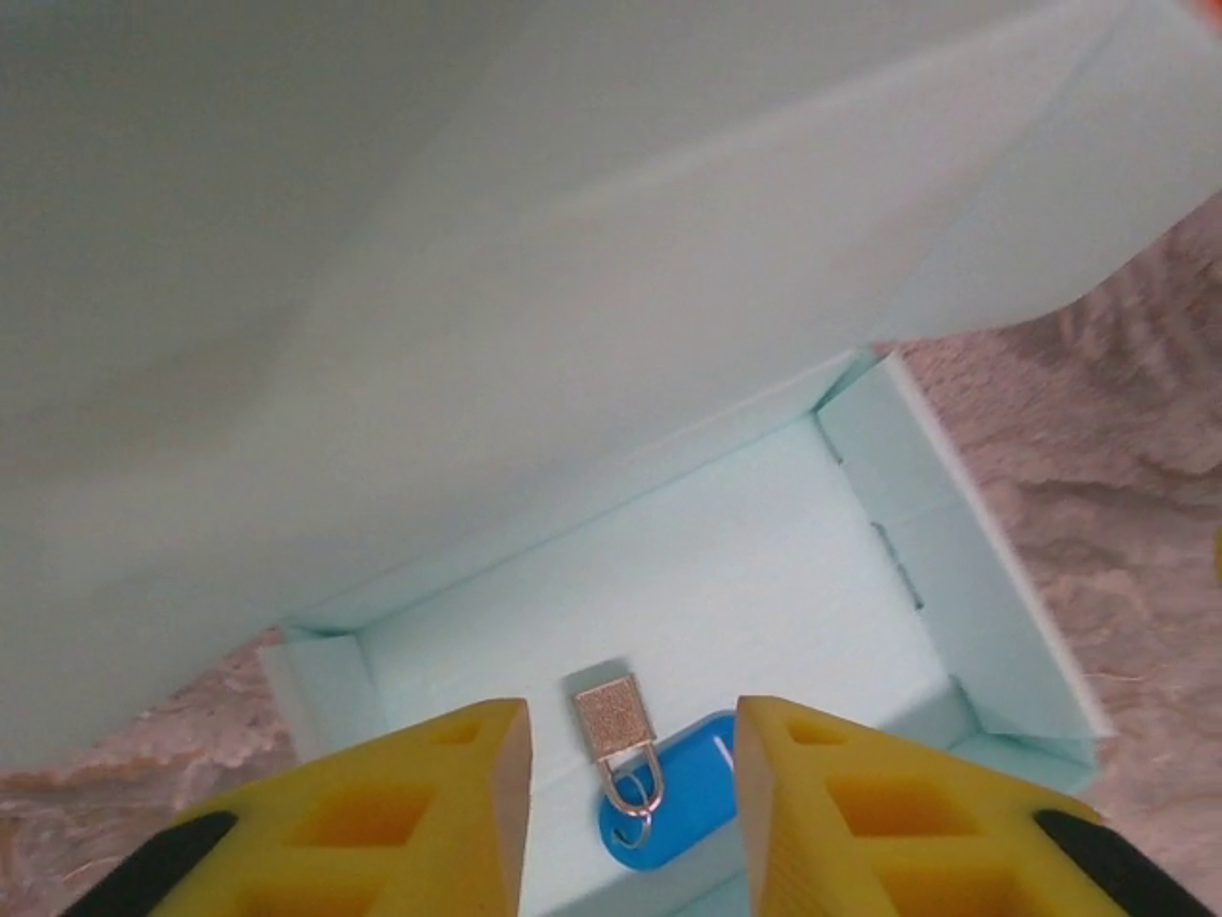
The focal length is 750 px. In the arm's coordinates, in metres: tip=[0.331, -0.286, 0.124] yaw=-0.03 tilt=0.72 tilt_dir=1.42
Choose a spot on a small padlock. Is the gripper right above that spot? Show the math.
Small padlock: pixel (615, 717)
Where the gripper would land: (588, 701)
Offset right in the image ≈ 0.007 m
Offset up in the image ≈ -0.004 m
Image right, in the arm's axes = (cos(yaw), sin(yaw)) = (cos(-0.03), sin(-0.03)) = (1.000, -0.030)
Image up, in the arm's axes = (-sin(yaw), cos(yaw)) = (0.030, 1.000)
Move = offset right × image right + offset up × image up = 0.007 × (1.000, -0.030) + (-0.004) × (0.030, 1.000) = (0.007, -0.004) m
New position = tip + move = (0.331, -0.286) + (0.007, -0.004) = (0.338, -0.290) m
Distance to move = √(0.007² + (-0.004)²) = 0.008 m
Lined up (within 0.02 m)? 0.008 < 0.02, so yes
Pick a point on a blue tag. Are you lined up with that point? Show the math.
Blue tag: pixel (686, 805)
Where the gripper would land: (588, 701)
Offset right in the image ≈ 0.025 m
Offset up in the image ≈ -0.024 m
Image right, in the arm's axes = (cos(yaw), sin(yaw)) = (cos(-0.03), sin(-0.03)) = (1.000, -0.030)
Image up, in the arm's axes = (-sin(yaw), cos(yaw)) = (0.030, 1.000)
Move = offset right × image right + offset up × image up = 0.025 × (1.000, -0.030) + (-0.024) × (0.030, 1.000) = (0.024, -0.025) m
New position = tip + move = (0.331, -0.286) + (0.024, -0.025) = (0.355, -0.311) m
Distance to move = √(0.024² + (-0.025)²) = 0.035 m
Lined up (within 0.02 m)? 0.035 ≥ 0.02, so no
